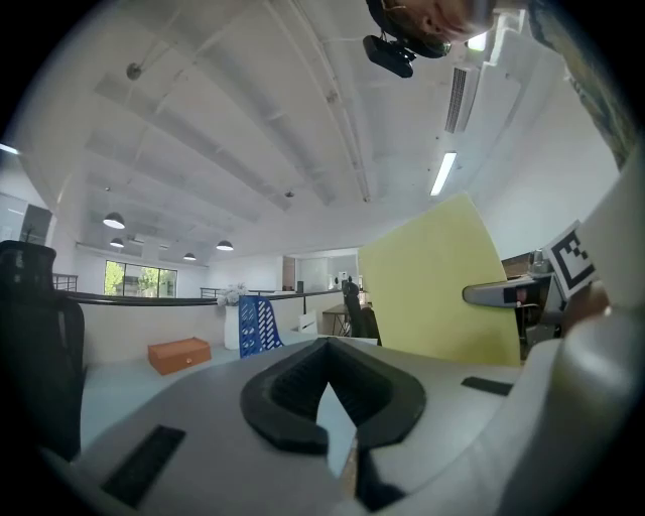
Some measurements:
Operator: Tell me if the file holder at (259, 326) is nearer to the camera than 0.7 feet. Return a boolean.
Robot: false
Operator: Of the surface at (458, 237) and the surface at (339, 261), which is a longer way from the camera?
Robot: surface at (339, 261)
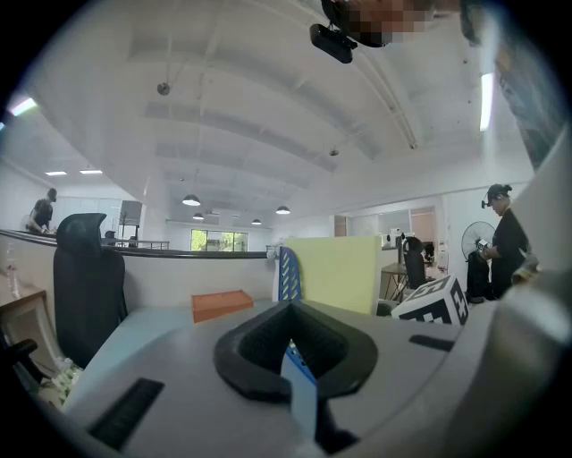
Operator: Tell me if the surface at (312, 225) is nearer to the camera than 40 feet. Return a boolean.
Robot: true
Operator: Of the surface at (384, 120) and the surface at (266, 128), which is a longer way from the camera?
Robot: surface at (266, 128)
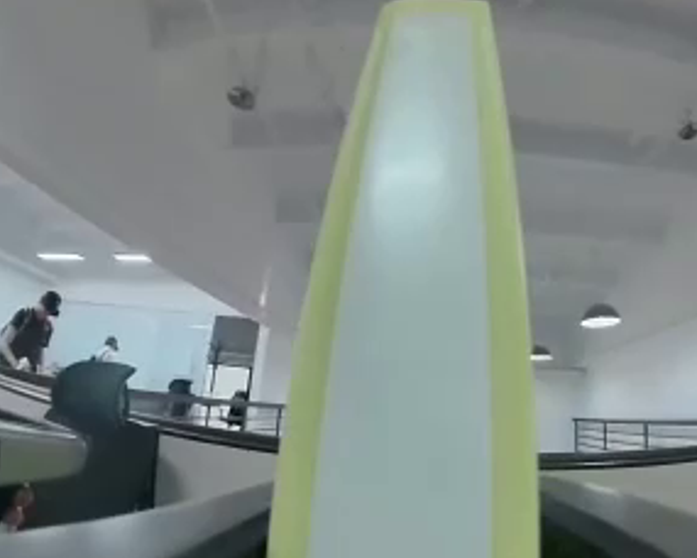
Operator: Tell me if the surface at (211, 231) is nearer to the camera than 19 feet. Return a boolean.
Robot: true
Operator: Of the surface at (583, 431) and the surface at (573, 50), which is a longer way from the camera?
Robot: surface at (583, 431)
